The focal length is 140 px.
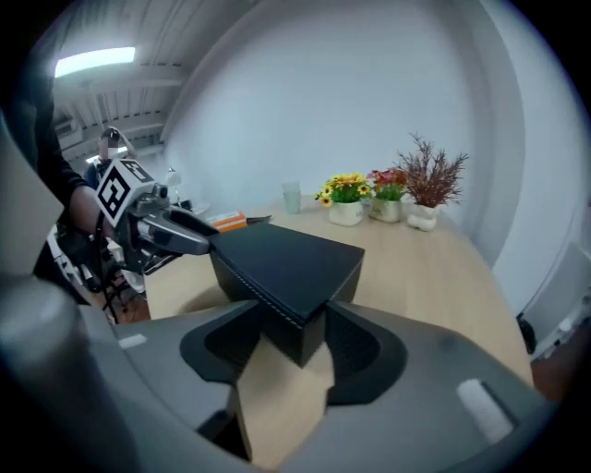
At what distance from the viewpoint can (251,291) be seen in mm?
103

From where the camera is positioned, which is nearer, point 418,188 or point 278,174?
point 418,188

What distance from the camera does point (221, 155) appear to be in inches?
53.20

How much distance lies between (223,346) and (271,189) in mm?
1243

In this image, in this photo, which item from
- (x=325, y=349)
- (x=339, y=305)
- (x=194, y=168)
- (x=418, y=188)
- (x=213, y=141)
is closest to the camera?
(x=339, y=305)

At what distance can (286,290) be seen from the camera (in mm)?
97

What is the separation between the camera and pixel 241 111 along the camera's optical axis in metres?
1.013

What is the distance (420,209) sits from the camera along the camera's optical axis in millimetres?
356

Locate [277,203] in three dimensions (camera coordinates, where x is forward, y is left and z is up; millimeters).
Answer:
(844, 111, 190)

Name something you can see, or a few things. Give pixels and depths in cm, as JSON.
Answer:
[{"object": "box", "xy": [278, 263], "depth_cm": 11.7}]

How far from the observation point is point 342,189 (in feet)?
1.397

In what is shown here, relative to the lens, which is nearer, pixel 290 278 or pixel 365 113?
pixel 290 278

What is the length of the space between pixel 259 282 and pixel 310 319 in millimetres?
45

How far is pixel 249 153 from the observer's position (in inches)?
45.35

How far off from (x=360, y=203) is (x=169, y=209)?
1.690 feet

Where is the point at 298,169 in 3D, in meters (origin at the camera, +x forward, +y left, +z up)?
(0.984, -0.024, 0.484)

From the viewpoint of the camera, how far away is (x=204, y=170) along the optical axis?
5.295ft

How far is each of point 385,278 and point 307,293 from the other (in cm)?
21.7
